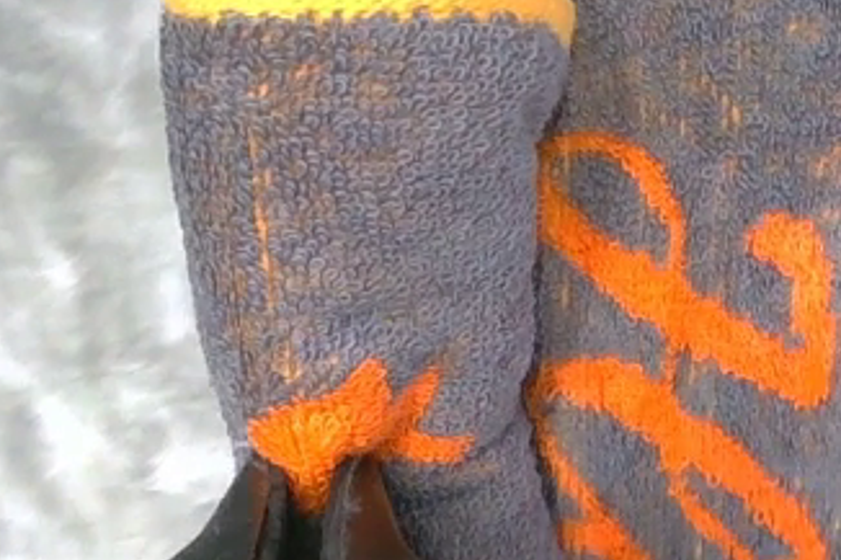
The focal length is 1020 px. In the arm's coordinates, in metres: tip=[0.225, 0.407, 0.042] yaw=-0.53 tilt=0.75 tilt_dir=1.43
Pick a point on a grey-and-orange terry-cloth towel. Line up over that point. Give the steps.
Grey-and-orange terry-cloth towel: pixel (666, 212)
Going straight down, the gripper lands at: (378, 424)
Gap right in the image ≈ 0.046 m
Gap up in the image ≈ 0.038 m
Image right, in the arm's axes = (cos(yaw), sin(yaw)) = (cos(-0.53), sin(-0.53)) = (0.863, -0.506)
Image up, in the arm's axes = (-sin(yaw), cos(yaw)) = (0.506, 0.863)
Move = gap right * image right + gap up * image up = 0.046 * (0.863, -0.506) + 0.038 * (0.506, 0.863) = (0.059, 0.010) m
Goal = tip + move = (0.225, 0.407) + (0.059, 0.010) = (0.284, 0.417) m
Length of the move = sqrt(0.059^2 + 0.010^2) = 0.060 m
Lined up to begin with (within 0.02 m)? 0.060 >= 0.02, so no
